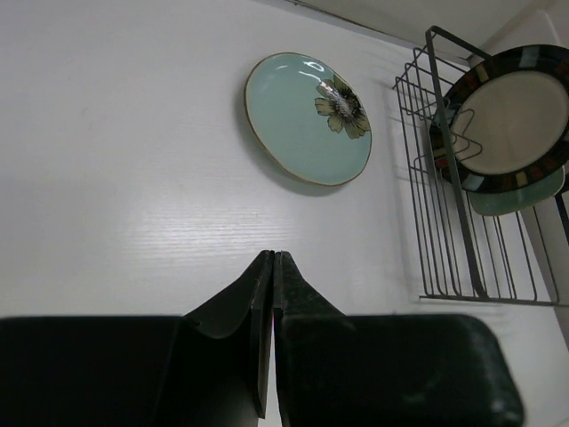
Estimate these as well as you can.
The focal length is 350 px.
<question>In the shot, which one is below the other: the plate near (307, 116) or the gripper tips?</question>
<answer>The gripper tips appear below the plate near (307, 116) in the shot.</answer>
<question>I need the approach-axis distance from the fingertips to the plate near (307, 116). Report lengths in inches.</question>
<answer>Estimated 13.1 in.</answer>
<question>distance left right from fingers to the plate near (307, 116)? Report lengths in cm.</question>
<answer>It's 3.5 cm to the right.</answer>
